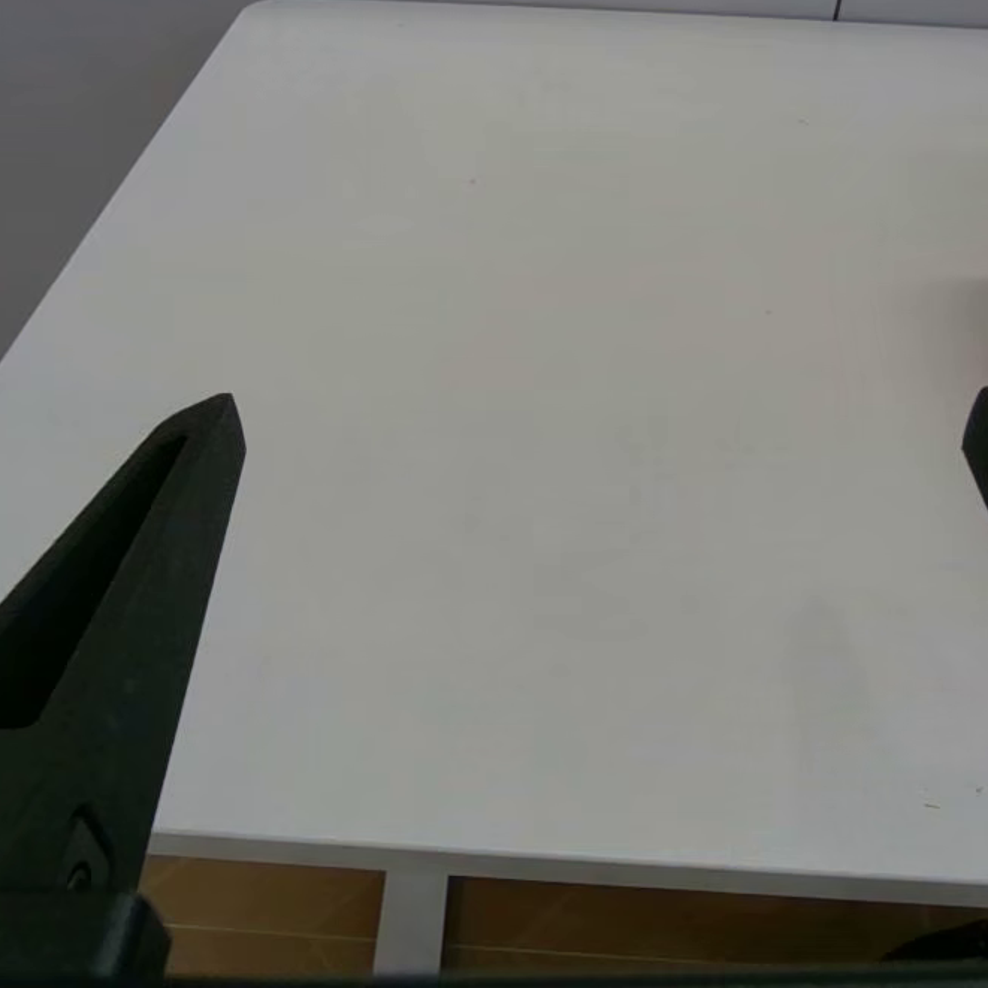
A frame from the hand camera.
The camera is 27 centimetres above the work surface.
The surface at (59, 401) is 0 centimetres above the work surface.
